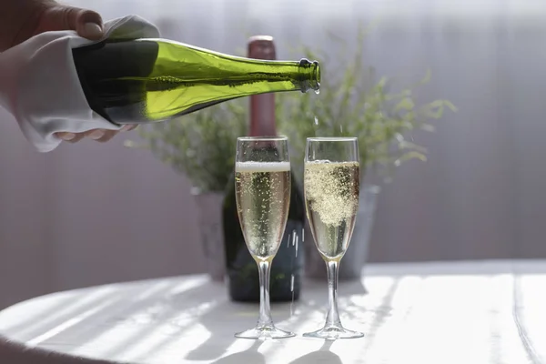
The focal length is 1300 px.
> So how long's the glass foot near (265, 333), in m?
It's about 0.06m long.
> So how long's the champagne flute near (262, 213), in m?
It's about 0.20m long.
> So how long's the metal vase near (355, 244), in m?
It's about 0.14m long.
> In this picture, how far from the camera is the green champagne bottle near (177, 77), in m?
Estimated at 1.42m.
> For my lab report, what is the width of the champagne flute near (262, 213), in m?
That'd be about 0.05m.
